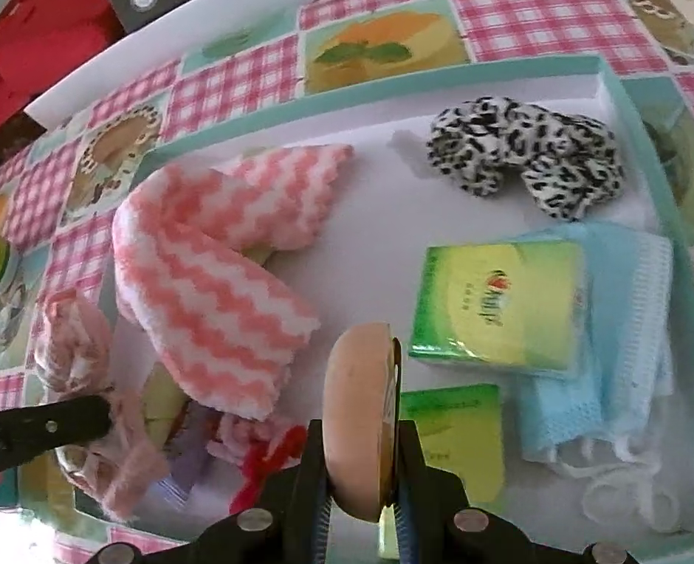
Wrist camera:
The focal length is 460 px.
Q1. From where this photo was taken, how far away is the spot at pixel (514, 28)? Give it in cm. Return JSON.
A1. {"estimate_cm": 25.7}

Q2. Could you check if the spot at pixel (379, 355) is closer to the camera than 20 cm? Return JSON.
A2. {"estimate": true}

Q3. How much more distant from the viewpoint is the spot at pixel (612, 292) than the spot at pixel (289, 512)? Give it in cm. Return JSON.
A3. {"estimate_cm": 7.3}

Q4. Looking at this photo, what's the depth of the spot at pixel (286, 164)? Give it in cm. Return JSON.
A4. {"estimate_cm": 23.5}

